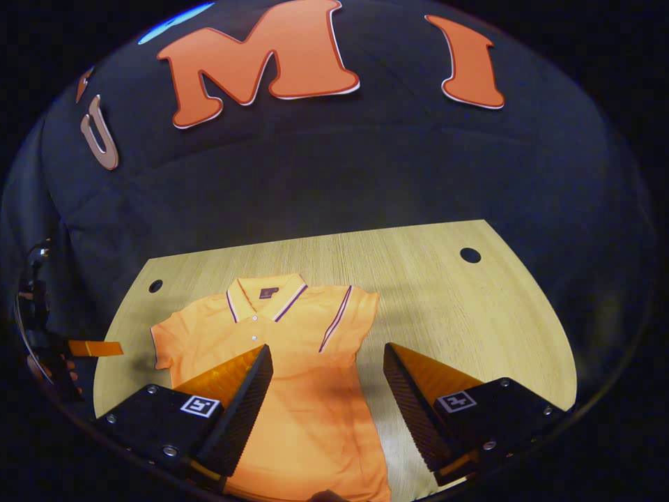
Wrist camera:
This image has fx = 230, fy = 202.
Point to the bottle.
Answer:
I can't find the bottle in this picture.
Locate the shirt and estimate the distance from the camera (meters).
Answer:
(302, 376), 0.287 m
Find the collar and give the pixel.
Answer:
(263, 296)
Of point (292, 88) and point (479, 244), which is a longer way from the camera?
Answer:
point (479, 244)
